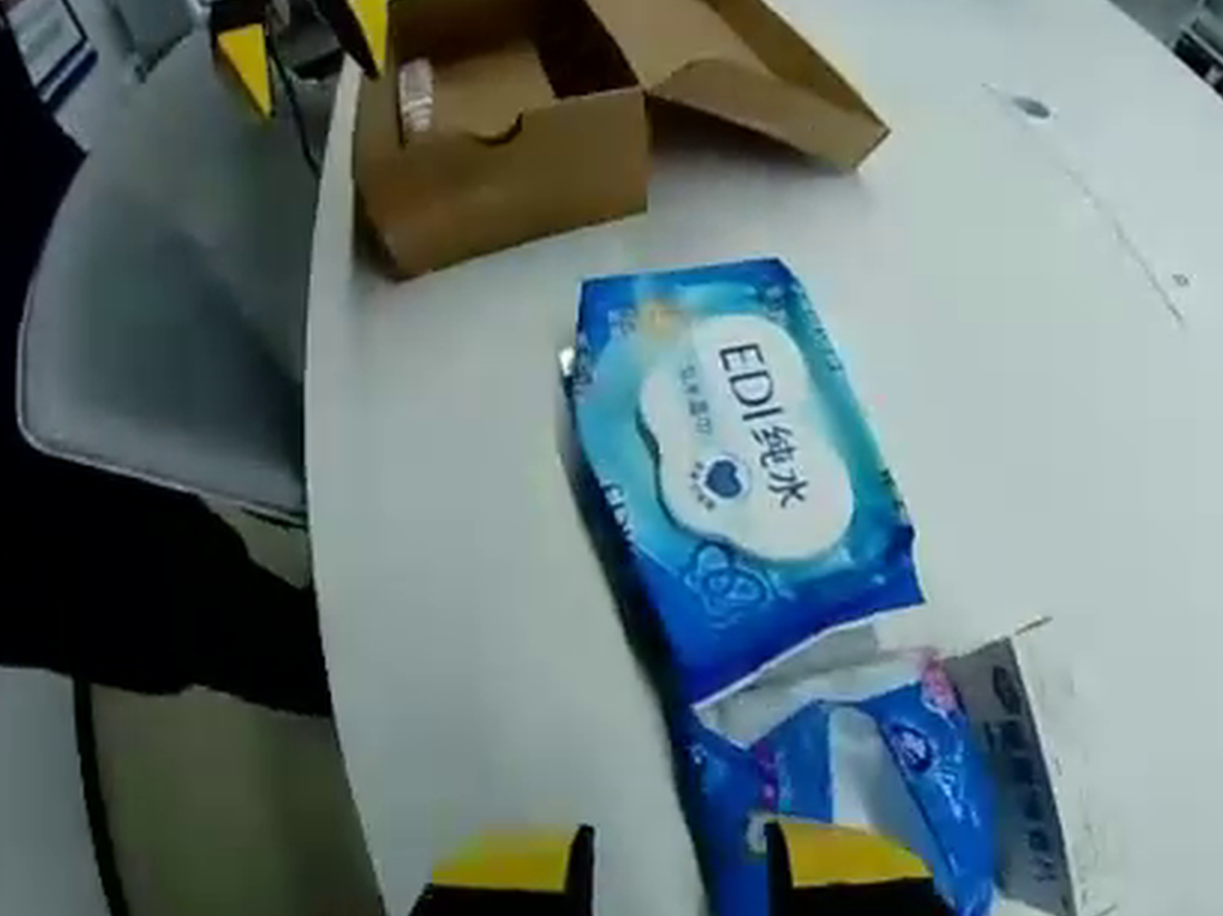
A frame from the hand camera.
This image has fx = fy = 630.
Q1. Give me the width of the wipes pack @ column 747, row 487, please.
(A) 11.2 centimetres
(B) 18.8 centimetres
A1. A

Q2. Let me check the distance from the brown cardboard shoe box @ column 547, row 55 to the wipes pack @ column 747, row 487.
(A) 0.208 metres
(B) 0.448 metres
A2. B

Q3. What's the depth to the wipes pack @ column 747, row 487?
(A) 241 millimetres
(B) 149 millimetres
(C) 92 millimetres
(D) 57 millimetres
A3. A

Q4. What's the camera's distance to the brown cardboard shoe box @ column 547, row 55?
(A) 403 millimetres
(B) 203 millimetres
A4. A

